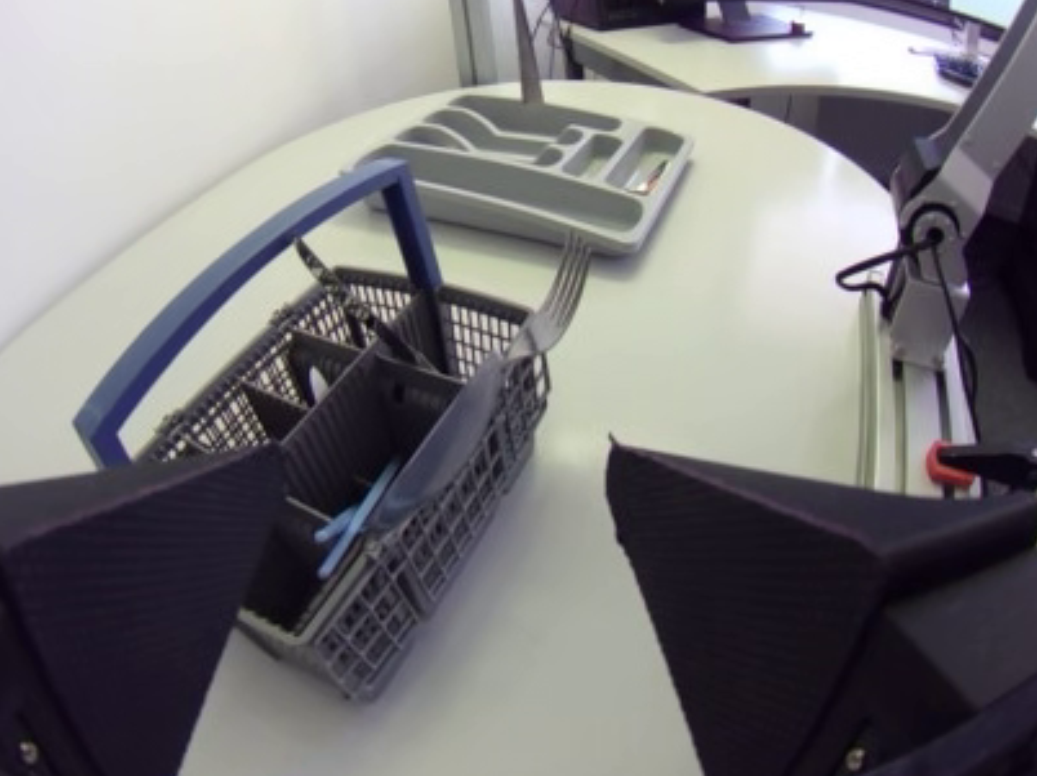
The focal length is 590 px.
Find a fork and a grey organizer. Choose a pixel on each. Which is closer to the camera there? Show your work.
Fork: at (537, 336), depth ≈ 27.9 cm
Grey organizer: at (532, 171), depth ≈ 62.6 cm
Comparison: 27.9 < 62.6
Closer: fork
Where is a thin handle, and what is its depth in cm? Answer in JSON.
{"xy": [383, 179], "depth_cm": 29.2}
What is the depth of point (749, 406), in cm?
39.1
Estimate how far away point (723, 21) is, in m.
1.270
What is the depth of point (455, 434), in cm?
20.6
